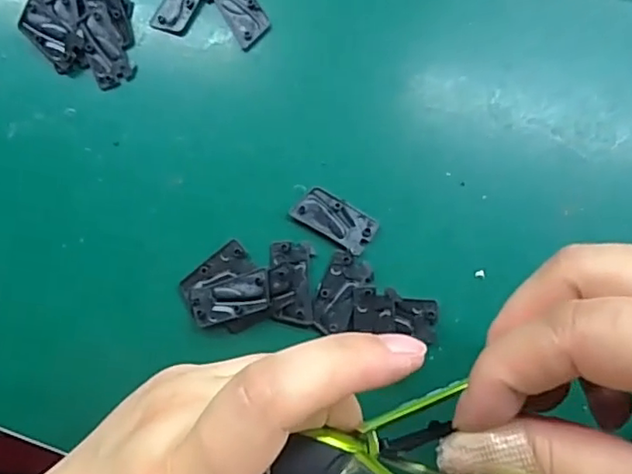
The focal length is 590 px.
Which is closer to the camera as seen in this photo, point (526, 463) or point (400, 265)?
point (526, 463)

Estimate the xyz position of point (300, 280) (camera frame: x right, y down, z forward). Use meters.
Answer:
(-0.007, 0.018, 0.246)

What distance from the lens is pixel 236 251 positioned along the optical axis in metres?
0.25

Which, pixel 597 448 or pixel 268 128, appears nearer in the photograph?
pixel 597 448

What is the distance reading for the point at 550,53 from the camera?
0.25 metres

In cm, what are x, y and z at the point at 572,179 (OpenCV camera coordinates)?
(10.2, -2.3, 24.5)

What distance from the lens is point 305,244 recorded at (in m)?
0.25

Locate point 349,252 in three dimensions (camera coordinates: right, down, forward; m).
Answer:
(0.013, 0.006, 0.246)

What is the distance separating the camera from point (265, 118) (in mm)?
257

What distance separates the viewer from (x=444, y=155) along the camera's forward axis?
25.2 cm

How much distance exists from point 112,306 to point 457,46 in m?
0.18

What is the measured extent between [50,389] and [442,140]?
20.0 centimetres

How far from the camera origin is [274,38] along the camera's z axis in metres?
0.26

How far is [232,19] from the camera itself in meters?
0.26

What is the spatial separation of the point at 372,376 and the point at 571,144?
0.15 metres

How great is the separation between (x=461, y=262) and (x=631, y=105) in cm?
9.2

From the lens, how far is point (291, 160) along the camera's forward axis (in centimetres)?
25.5

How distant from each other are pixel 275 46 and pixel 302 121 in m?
0.04

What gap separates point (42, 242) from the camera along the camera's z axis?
0.26 metres

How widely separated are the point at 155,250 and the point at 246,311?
4.9 cm
